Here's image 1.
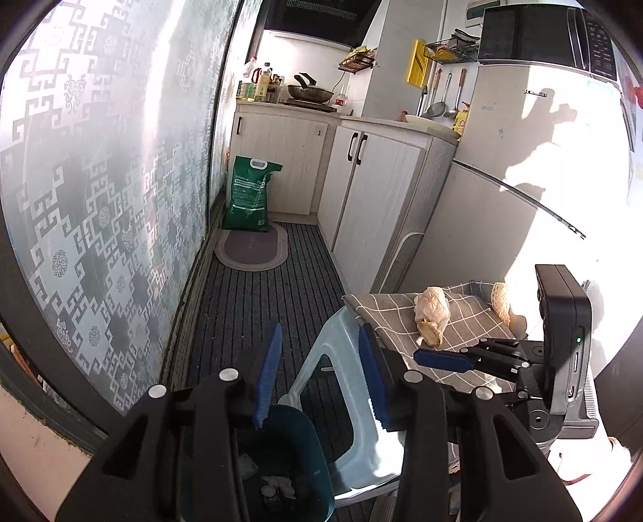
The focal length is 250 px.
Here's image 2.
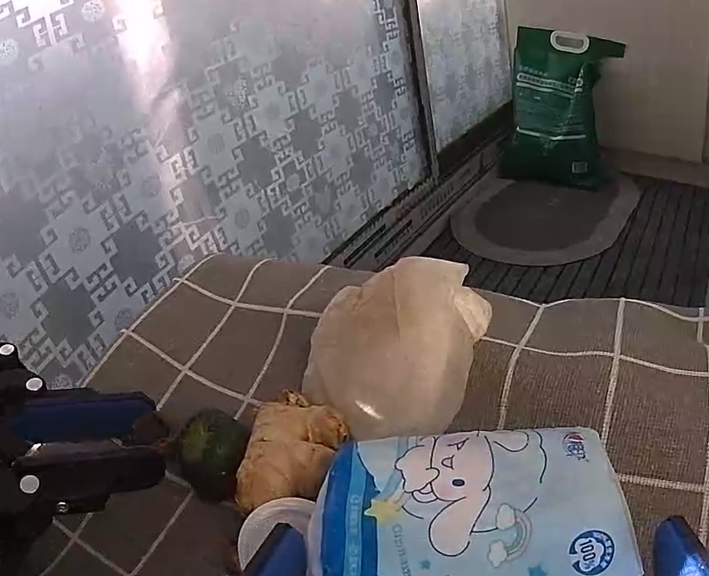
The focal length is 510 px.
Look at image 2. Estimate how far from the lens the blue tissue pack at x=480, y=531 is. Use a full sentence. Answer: In camera coordinates, the blue tissue pack at x=480, y=531 has a depth of 10.2 cm.
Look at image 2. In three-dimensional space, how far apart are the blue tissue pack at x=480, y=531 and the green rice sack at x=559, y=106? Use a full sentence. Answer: The blue tissue pack at x=480, y=531 and the green rice sack at x=559, y=106 are 124.2 cm apart.
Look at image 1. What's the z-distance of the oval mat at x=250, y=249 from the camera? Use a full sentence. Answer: Relative to the camera, the oval mat at x=250, y=249 sits at a depth of 122.0 cm.
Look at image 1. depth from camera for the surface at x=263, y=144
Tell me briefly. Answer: The depth at the surface at x=263, y=144 is 123.5 cm.
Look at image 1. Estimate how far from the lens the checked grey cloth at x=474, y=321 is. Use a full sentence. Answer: The estimated depth of the checked grey cloth at x=474, y=321 from the camera is 35.9 cm.
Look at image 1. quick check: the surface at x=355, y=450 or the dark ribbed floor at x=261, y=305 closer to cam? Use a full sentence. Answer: Between the surface at x=355, y=450 and the dark ribbed floor at x=261, y=305, the one more in the foreground is the surface at x=355, y=450.
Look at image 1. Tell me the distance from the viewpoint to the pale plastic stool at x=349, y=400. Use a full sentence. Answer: The depth at the pale plastic stool at x=349, y=400 is 28.6 cm.
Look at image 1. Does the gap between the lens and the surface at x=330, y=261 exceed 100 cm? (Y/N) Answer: Y
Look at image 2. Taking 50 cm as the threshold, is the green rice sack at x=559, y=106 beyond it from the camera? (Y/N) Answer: Y
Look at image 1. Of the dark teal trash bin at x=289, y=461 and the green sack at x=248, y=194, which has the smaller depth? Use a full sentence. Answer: Between the dark teal trash bin at x=289, y=461 and the green sack at x=248, y=194, the one more in the foreground is the dark teal trash bin.
